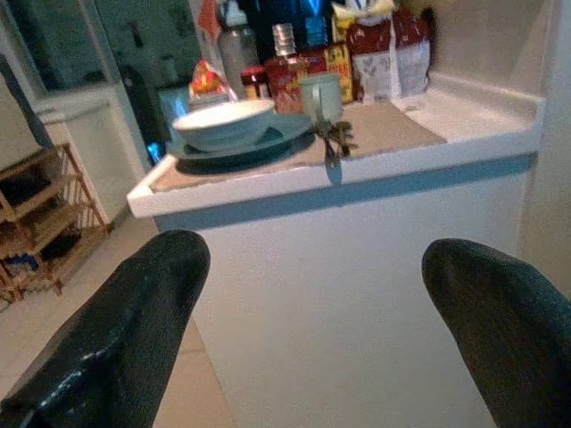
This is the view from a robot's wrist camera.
What depth would a depth sensor at the camera report for point (459, 218)? ~521 mm
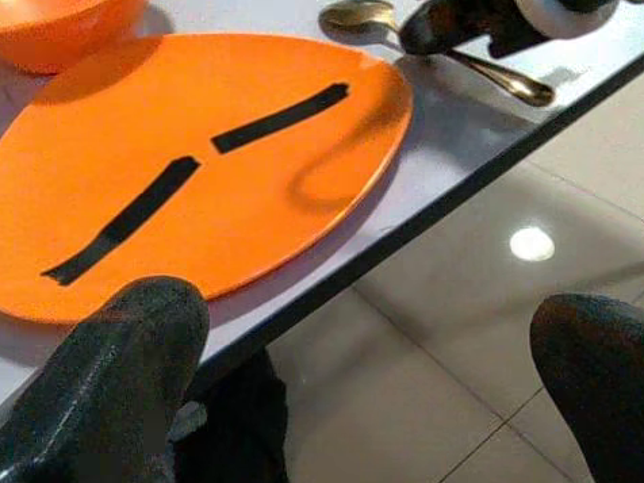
What depth would a depth sensor at the camera report for point (444, 95)? ~285 mm
